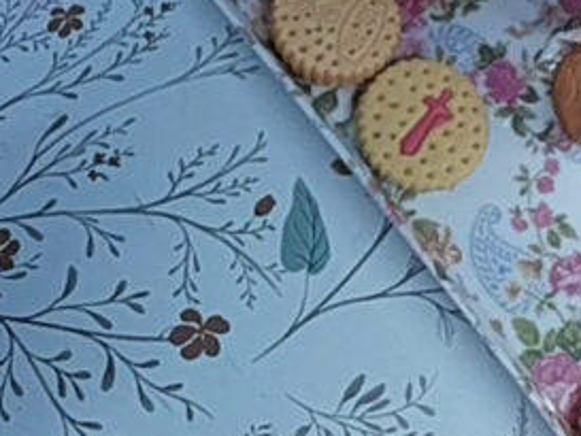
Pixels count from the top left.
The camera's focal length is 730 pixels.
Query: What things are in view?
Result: Round cookies on a white surface with a pink floral pattern, next to a light blue surface with a branch and flower pattern.
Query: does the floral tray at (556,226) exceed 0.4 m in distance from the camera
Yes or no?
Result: No
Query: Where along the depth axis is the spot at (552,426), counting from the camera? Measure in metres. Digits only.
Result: 0.245
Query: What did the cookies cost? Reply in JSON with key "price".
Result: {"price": "can't tell from the photo"}
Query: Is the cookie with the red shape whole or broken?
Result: Whole
